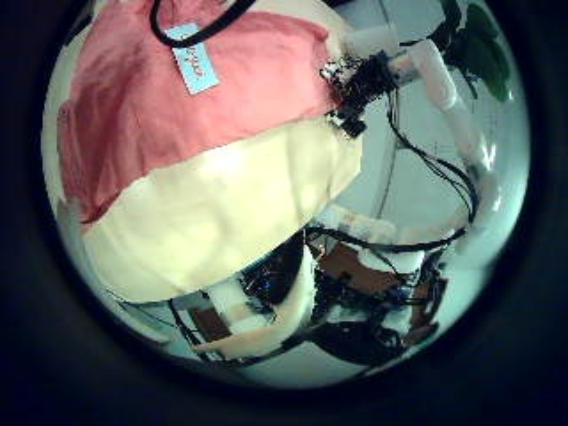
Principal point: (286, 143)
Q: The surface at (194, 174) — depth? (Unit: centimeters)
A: 17.6
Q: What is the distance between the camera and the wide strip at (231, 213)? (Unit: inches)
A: 8.9
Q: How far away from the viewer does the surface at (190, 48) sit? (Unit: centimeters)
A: 11.2
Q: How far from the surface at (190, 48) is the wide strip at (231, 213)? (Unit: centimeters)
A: 26.8
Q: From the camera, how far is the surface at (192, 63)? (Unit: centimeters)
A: 11.8
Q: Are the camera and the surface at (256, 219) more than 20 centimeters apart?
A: Yes.
